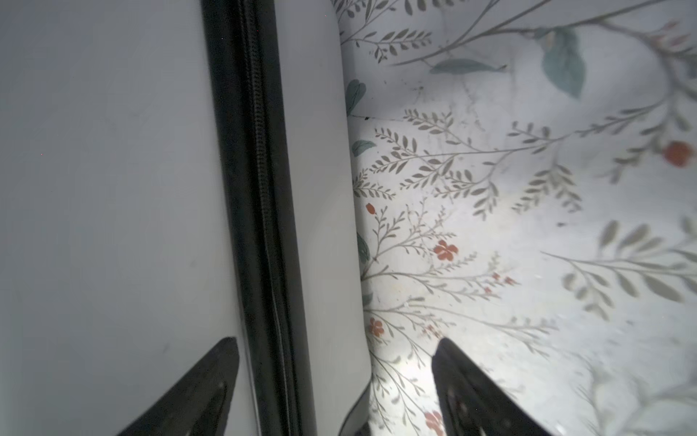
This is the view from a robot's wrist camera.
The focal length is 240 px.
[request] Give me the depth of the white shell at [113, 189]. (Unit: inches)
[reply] 3.3 inches
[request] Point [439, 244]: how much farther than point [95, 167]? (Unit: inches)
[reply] 3.6 inches
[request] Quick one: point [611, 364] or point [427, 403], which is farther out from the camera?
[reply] point [427, 403]
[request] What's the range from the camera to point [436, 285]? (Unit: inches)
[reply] 6.9 inches
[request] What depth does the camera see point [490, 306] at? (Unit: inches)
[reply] 6.1 inches
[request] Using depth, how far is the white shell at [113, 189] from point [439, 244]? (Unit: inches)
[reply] 6.9 inches
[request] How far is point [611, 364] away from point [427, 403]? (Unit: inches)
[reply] 4.6 inches
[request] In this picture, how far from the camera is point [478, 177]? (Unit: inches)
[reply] 6.0 inches
